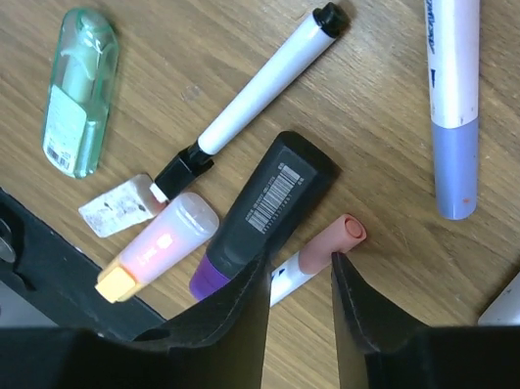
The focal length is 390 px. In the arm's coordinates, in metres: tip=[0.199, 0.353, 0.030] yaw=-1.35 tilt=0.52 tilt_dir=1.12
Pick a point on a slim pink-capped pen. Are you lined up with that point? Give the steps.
Slim pink-capped pen: pixel (339, 237)
Where the gripper would land: (309, 250)
Offset right in the image ≈ 0.014 m
Offset up in the image ≈ 0.010 m
Image right, in the arm's axes = (cos(yaw), sin(yaw)) = (cos(-1.35), sin(-1.35)) = (0.219, -0.976)
Image up, in the arm's axes = (-sin(yaw), cos(yaw)) = (0.976, 0.219)
Move = offset right × image right + offset up × image up = 0.014 × (0.219, -0.976) + 0.010 × (0.976, 0.219) = (0.013, -0.011) m
Goal = tip + move = (0.199, 0.353) + (0.013, -0.011) = (0.212, 0.342) m
Distance to move = √(0.013² + (-0.011)²) = 0.017 m
Lined up (within 0.02 m)? 0.017 < 0.02, so yes
